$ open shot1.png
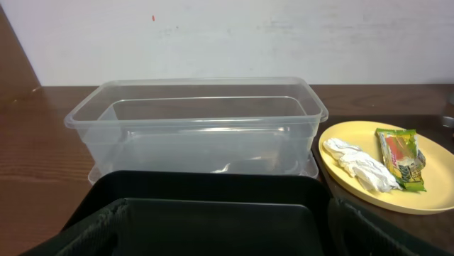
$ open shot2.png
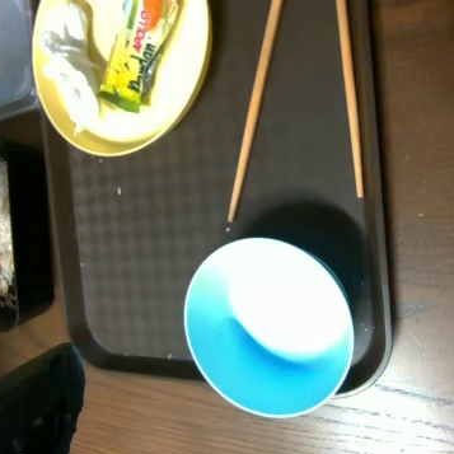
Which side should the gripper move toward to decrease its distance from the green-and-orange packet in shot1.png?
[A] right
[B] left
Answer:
A
